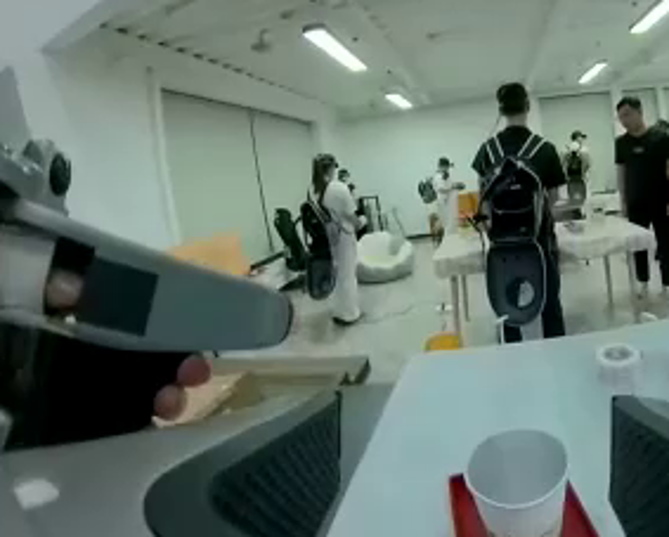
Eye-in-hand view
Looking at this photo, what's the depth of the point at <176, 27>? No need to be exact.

It's roughly 285 centimetres from the lens.

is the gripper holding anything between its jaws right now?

no, there's nothing between the gripper's jaws.

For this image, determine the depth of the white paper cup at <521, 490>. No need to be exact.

That's 22 centimetres.

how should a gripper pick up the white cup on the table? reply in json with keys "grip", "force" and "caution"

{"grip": "close the jaws around opposite sides of the cup", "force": "gentle", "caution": "keep it upright and don't squeeze hard, since it could crumple or spill"}

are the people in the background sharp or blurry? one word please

blurry

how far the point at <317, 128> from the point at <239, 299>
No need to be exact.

approx 624 centimetres

